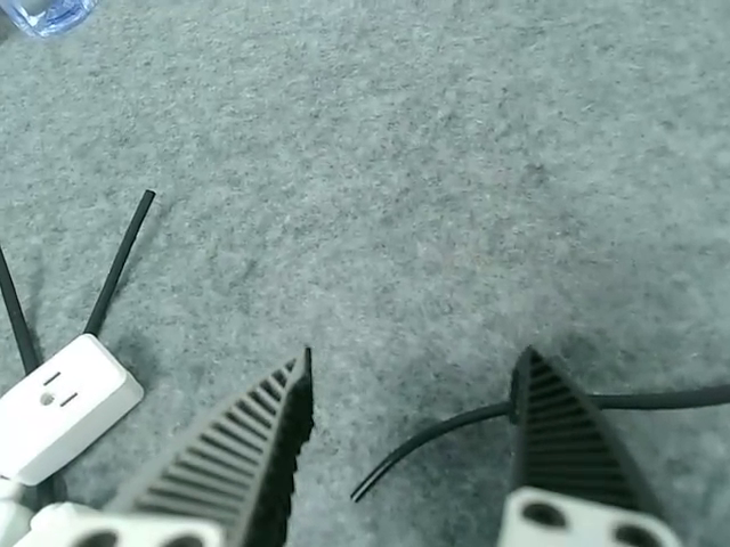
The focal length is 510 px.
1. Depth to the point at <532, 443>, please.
About 8.8 cm from the camera.
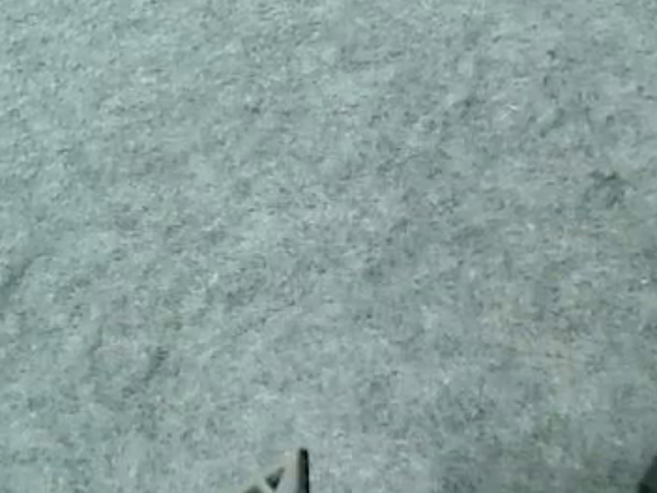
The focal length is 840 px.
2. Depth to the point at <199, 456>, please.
About 20.5 cm from the camera.
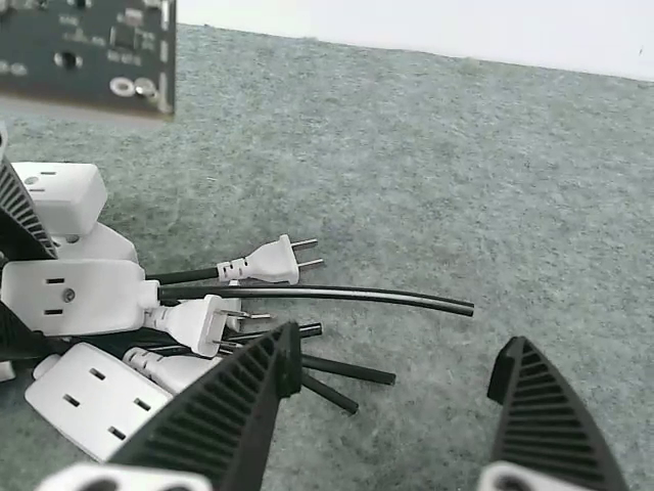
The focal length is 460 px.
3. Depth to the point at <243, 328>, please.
About 20.8 cm from the camera.
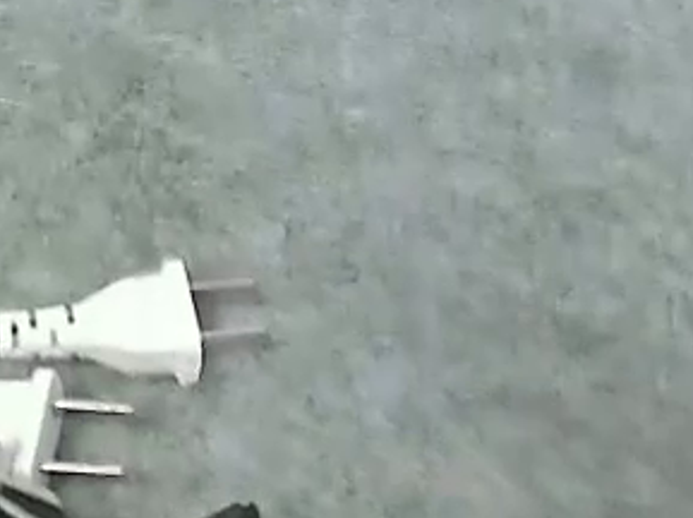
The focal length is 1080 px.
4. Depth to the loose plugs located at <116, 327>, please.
About 21.0 cm from the camera.
